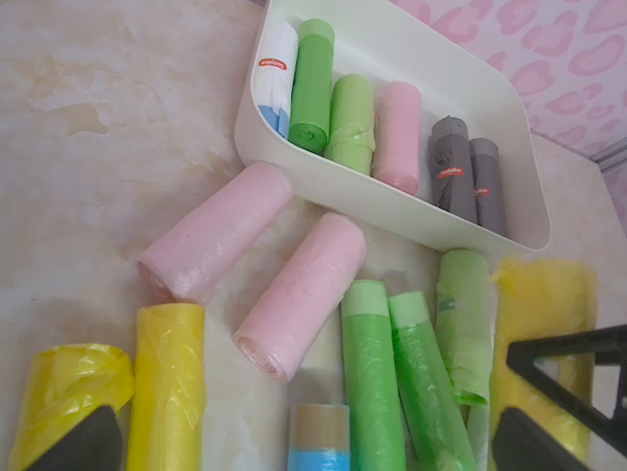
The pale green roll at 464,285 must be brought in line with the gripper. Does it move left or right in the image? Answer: Left.
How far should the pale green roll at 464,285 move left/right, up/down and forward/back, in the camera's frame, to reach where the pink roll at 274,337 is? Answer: 17.8 centimeters to the left / 1.2 centimeters down / 11.3 centimeters back.
